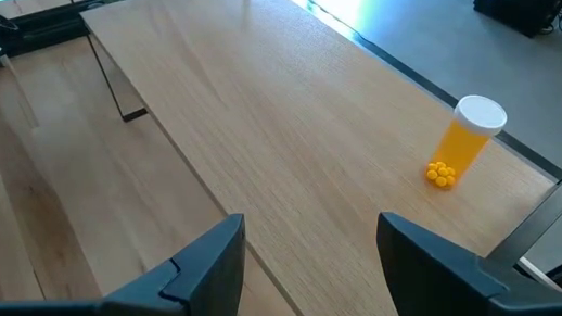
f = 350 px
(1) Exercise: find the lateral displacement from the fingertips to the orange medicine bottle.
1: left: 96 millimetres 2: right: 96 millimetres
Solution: 2
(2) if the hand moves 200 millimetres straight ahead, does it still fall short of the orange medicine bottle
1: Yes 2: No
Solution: 2
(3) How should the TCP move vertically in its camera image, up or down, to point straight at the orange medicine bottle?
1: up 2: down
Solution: 1
